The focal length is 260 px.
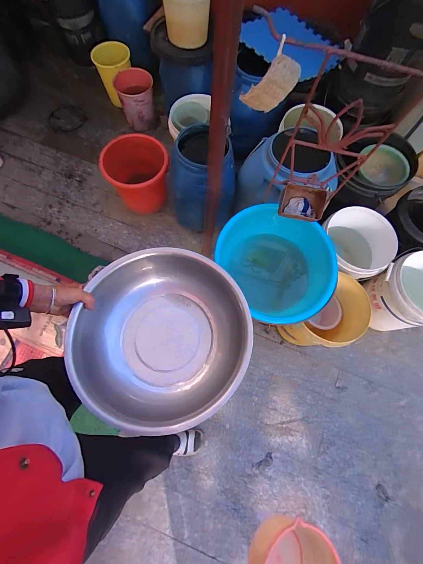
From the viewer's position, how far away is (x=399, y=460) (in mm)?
1102

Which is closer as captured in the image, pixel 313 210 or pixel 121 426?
pixel 121 426

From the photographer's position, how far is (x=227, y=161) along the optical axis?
105.7cm

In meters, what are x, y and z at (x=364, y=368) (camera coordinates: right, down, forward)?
(0.733, 0.413, 1.230)

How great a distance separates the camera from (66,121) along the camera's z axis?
172.1 cm

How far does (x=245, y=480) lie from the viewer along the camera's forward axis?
106.7 cm

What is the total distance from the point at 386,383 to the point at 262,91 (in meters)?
1.33

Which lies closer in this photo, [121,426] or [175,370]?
[121,426]

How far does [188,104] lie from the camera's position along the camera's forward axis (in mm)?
1319

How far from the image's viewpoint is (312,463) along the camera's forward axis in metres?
1.09

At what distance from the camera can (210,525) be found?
1013mm

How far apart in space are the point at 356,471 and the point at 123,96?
224.0cm

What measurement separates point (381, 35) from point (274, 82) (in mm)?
1063

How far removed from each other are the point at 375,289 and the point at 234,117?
1069 millimetres

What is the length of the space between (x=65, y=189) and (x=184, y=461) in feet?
5.04

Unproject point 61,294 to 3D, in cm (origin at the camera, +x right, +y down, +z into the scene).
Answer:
(-30.3, 2.6, 51.8)

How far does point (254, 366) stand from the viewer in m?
1.23

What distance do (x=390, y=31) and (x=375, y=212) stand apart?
701 mm

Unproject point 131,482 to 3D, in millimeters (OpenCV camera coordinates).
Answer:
(-170, 425, 544)

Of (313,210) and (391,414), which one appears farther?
(391,414)

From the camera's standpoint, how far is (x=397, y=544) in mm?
1009

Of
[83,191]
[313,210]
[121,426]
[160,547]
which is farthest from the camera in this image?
[83,191]

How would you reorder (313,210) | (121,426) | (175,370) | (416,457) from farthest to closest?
(416,457), (313,210), (175,370), (121,426)
